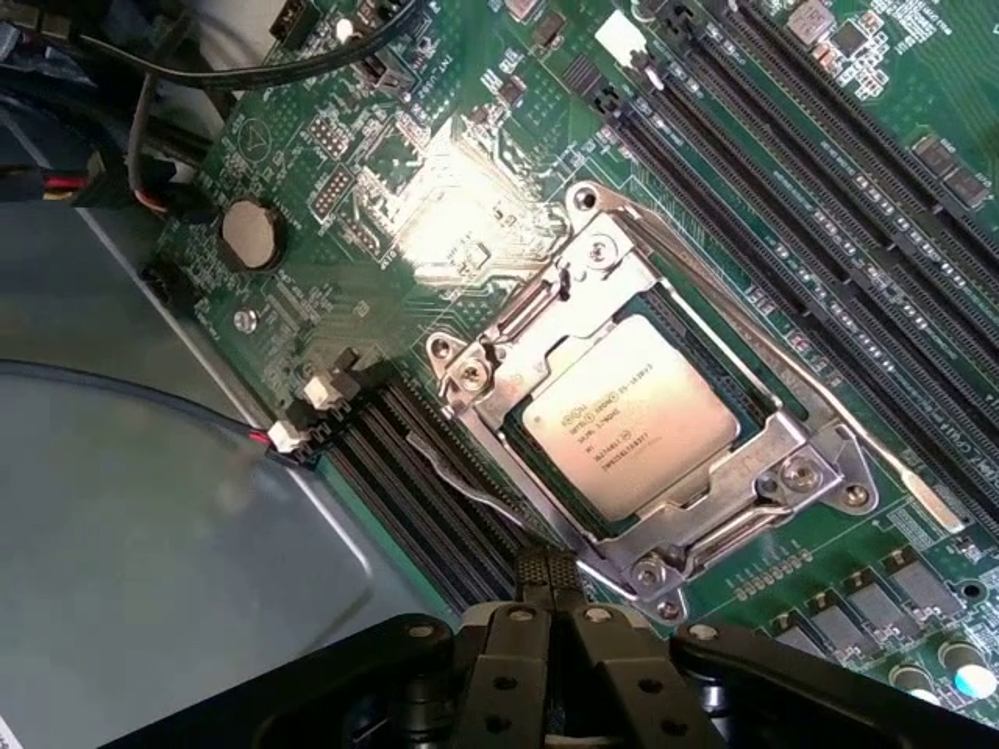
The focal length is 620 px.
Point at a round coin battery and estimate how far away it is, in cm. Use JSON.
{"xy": [250, 234], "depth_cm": 18.0}
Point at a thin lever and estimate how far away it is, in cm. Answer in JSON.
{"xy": [920, 495], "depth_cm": 13.4}
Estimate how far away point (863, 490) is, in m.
0.14
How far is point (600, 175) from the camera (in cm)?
14.6
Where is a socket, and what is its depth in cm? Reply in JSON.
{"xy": [467, 375], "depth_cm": 16.3}
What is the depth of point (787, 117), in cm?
12.6
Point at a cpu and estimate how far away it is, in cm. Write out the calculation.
Location: (632, 409)
Edges: (565, 475), (693, 368)
Size in the image = sqrt((693 - 565)^2 + (475 - 368)^2) = 167 px
True size ≈ 4.1 cm
Depth = focal length * true size / size in the image = 620 * 4.1 / 167 = 15.2 cm
